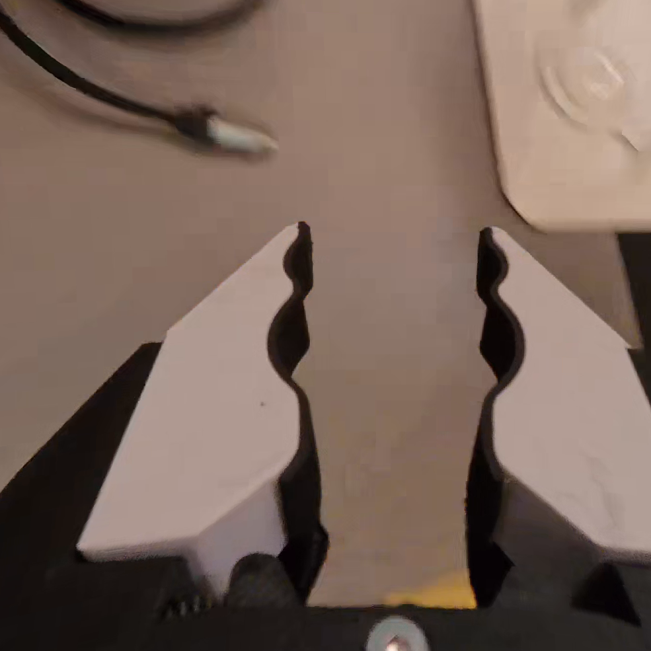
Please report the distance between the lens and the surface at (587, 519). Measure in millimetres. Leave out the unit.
64

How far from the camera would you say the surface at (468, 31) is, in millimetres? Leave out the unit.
357

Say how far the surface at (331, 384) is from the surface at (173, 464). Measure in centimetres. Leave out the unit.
24.2

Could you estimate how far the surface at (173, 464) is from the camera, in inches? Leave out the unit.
3.0

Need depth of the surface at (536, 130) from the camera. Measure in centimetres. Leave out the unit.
35.0

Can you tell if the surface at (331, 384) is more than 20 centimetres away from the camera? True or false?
true

